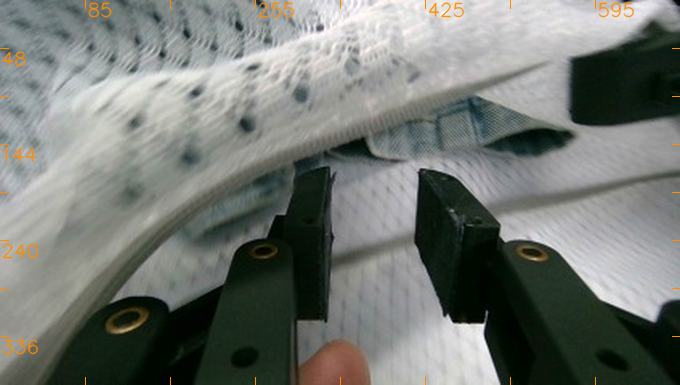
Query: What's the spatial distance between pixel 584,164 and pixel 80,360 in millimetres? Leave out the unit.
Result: 206
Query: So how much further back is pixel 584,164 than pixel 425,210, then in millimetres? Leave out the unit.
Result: 79
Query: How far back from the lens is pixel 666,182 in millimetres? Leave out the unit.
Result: 172
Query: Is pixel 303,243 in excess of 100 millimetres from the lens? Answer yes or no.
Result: No.
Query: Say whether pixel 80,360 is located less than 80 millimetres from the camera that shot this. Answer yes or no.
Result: Yes.
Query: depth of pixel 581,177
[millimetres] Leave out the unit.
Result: 169
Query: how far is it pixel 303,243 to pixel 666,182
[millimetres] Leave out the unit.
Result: 194
